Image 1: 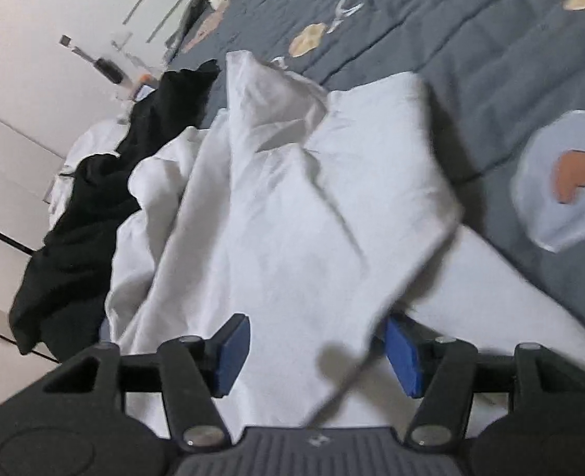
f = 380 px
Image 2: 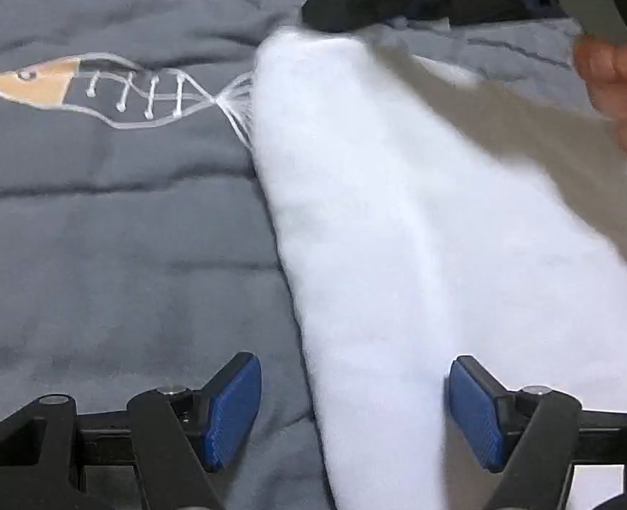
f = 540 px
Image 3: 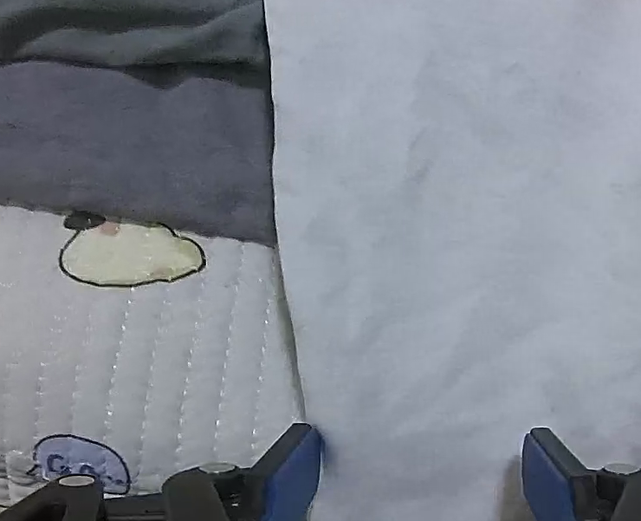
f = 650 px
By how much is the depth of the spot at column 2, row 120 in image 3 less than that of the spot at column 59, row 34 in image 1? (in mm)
1433 millimetres
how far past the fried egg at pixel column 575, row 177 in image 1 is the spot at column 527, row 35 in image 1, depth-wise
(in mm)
49 millimetres
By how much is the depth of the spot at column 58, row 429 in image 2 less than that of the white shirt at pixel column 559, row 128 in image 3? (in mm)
130 millimetres
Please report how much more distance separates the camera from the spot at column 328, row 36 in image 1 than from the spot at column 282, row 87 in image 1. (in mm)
87 millimetres
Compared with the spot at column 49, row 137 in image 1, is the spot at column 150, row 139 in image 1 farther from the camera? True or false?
false
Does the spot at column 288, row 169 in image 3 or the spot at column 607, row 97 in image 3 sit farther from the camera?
the spot at column 607, row 97 in image 3
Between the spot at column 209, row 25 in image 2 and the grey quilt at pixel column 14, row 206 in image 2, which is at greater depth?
the spot at column 209, row 25 in image 2
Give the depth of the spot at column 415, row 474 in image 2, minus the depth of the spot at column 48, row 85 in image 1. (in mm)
-1739 millimetres
